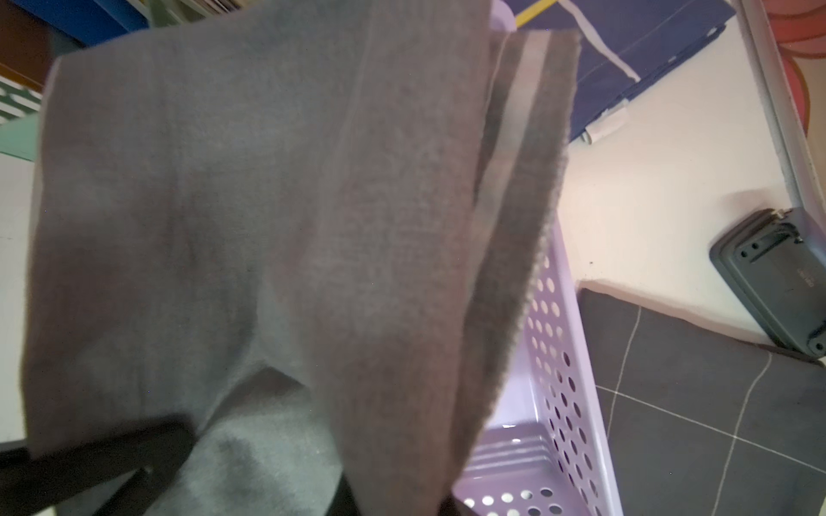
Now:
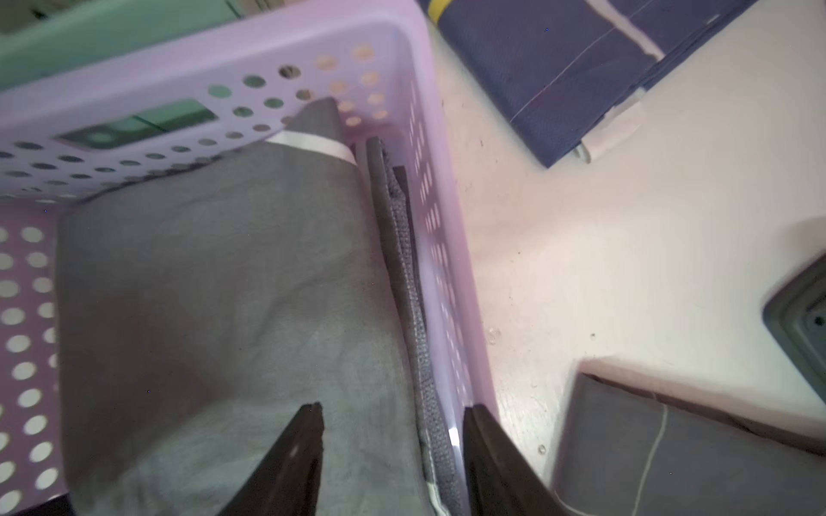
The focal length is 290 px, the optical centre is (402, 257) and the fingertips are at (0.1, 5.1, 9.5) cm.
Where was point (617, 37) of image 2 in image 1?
[610, 66]
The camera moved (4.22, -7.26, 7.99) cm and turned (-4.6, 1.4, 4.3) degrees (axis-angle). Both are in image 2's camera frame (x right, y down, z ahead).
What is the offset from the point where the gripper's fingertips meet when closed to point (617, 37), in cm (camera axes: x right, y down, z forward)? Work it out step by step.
Same point in image 1: (610, 66)
Lens distortion: small
With the camera's turn undone = (610, 66) rotated by (4.6, -1.4, -4.3) degrees = (595, 18)
Parallax in x = 595 - 617 = -22 px
Pixels from centre = 595 - 402 = 193 px
Depth = (focal length * move right - pixels from centre * move ahead) / parallax = (290 * 4.22 - 193 * 7.99) / (-22) = (1223.8 - 1542.07) / (-22) = -318.27 / (-22) = 14.5 cm
Right of the camera ~ 10.8 cm
Down from the camera ~ -10.3 cm
From the fingertips = (right, down, depth) - fingertips = (10.8, -10.3, 14.5) - (0.1, 5.1, 9.5) = (10.7, -15.4, 5.0) cm
Between the fingers? no
